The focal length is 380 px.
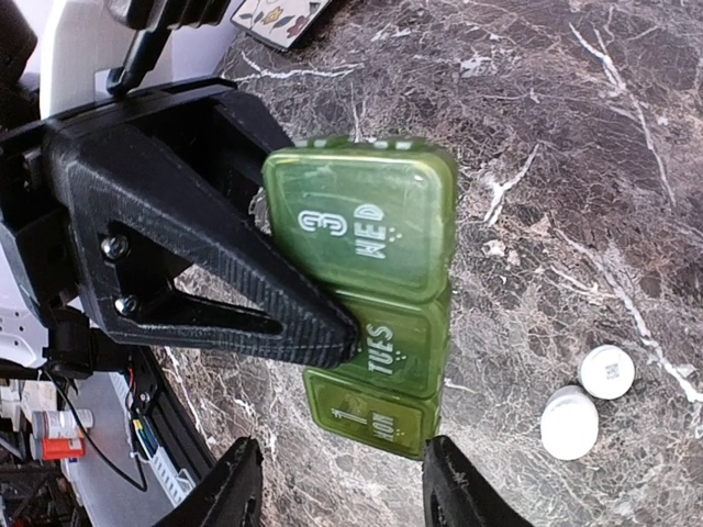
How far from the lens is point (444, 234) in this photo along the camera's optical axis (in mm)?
66

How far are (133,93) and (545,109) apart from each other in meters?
0.263

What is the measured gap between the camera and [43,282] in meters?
0.085

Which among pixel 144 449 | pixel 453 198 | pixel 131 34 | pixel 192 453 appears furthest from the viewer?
pixel 144 449

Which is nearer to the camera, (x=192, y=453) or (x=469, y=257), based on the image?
(x=469, y=257)

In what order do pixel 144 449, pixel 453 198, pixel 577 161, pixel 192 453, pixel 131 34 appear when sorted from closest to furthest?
pixel 453 198 → pixel 131 34 → pixel 577 161 → pixel 192 453 → pixel 144 449

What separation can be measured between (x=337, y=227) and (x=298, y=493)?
304mm

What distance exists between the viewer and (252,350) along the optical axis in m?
0.094

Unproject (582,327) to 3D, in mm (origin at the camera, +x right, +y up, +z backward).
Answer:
(152, -40, -201)

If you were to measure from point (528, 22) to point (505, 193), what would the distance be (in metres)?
0.164

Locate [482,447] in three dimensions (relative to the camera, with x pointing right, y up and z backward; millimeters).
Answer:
(95, -123, -221)

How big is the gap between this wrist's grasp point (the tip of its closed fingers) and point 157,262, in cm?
7.5

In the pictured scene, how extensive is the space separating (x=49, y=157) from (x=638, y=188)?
0.295 meters

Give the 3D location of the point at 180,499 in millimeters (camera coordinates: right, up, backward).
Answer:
(-199, -290, -375)

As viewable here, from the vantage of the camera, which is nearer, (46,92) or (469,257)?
(46,92)

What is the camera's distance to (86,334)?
402 mm

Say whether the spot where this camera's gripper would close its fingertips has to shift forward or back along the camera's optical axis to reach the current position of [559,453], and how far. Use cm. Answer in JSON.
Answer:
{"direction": "forward", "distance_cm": 5.4}

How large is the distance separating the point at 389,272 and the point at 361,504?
0.869 feet

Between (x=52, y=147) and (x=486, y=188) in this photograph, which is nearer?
(x=52, y=147)

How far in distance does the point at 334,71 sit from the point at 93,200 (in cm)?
34.5

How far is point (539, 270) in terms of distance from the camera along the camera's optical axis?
0.224 m

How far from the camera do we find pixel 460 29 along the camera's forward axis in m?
0.285

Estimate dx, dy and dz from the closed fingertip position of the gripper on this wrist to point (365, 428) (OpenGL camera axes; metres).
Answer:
(0.006, 0.005, -0.007)

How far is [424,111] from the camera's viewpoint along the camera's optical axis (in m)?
0.293

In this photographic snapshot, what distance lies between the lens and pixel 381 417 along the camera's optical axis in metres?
0.095

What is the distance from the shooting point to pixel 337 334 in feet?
0.266

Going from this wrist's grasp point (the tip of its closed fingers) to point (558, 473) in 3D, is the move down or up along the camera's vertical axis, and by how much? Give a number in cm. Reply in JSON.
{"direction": "down", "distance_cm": 8.3}
